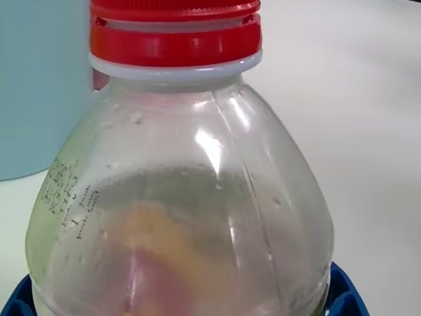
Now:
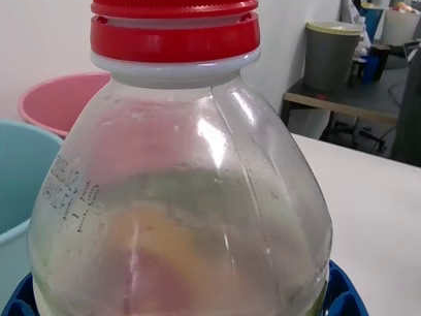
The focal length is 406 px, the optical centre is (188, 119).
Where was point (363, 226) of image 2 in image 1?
[374, 40]
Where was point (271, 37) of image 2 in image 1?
out of view
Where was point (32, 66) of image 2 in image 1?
out of view
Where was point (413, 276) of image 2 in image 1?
[418, 72]
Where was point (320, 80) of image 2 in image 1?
out of view
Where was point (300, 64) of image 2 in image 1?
out of view
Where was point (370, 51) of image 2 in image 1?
out of view
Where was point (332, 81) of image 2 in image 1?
out of view
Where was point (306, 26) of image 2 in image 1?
out of view
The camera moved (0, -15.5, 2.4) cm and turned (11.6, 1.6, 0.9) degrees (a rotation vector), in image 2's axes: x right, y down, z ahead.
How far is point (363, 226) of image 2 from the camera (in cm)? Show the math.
Match in image 1: (374, 40)
Lens distortion: small
Without the rotation = (374, 40) rotated by (-11.6, -1.6, -0.9) degrees = (356, 121)
Parallax in y = 121 − 226 = -105 px
Pixels from centre = 121 − 119 = 2 px
Depth = (focal length × move down − pixels from centre × move ahead) / parallax = (406 × (-15.5) − 2 × 2.4) / (-105) = (-6293 − 4.8) / (-105) = -6297.8 / (-105) = 60.0 cm
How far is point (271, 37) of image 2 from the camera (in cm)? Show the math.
Match in image 1: out of view, so can't triangulate
Depth ≈ 119.9 cm
